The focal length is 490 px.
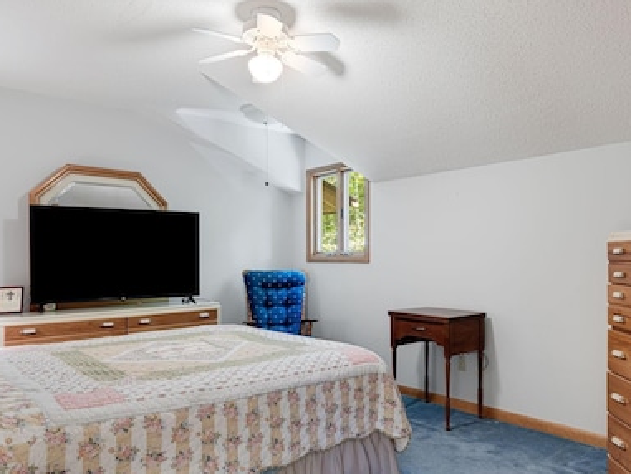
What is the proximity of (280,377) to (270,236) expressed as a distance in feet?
11.3

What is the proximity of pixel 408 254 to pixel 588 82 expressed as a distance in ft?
6.72

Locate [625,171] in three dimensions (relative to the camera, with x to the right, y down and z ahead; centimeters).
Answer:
(190, -40, 294)

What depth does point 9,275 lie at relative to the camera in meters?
3.95

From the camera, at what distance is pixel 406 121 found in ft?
11.5

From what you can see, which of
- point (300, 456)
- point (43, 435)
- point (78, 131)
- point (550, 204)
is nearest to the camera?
point (43, 435)

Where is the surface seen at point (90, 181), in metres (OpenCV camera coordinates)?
(-1.88, -0.46, 4.28)

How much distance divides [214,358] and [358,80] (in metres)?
1.98

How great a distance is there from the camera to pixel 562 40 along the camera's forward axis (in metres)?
2.42

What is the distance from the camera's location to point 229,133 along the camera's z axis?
197 inches

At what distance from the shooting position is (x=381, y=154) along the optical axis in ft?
13.4

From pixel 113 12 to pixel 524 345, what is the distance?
10.9ft

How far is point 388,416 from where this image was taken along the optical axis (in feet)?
7.84

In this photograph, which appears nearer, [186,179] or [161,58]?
[161,58]

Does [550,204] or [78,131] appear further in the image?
[78,131]

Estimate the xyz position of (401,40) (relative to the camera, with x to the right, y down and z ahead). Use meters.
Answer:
(0.48, -1.08, 2.77)

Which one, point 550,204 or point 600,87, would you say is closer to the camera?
point 600,87

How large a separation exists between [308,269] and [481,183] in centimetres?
225

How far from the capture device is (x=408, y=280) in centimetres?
429

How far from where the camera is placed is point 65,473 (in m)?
1.50

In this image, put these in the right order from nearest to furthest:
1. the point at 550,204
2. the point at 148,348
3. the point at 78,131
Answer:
the point at 148,348, the point at 550,204, the point at 78,131

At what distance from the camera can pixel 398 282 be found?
4381mm

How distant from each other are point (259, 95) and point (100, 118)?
1.58m
